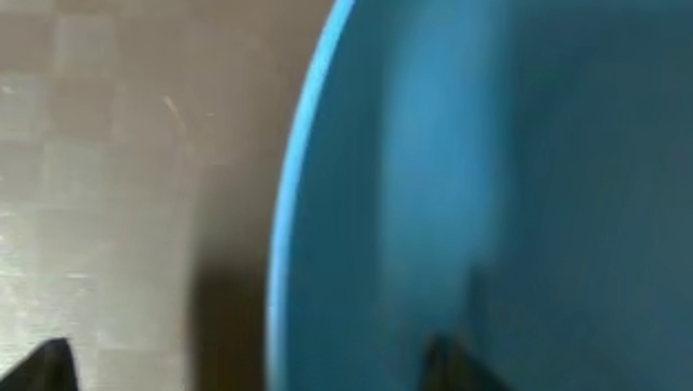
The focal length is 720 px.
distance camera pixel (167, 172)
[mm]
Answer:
134 mm or so.
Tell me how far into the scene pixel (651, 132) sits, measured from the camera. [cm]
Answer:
Estimated at 14.5 cm.
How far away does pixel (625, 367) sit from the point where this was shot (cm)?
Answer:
About 14.0 cm from the camera.
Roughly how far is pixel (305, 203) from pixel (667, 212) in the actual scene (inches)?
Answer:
Best guess: 3.3 in.
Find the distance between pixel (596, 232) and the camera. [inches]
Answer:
5.5 in, roughly.
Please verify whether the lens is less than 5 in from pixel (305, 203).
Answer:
yes
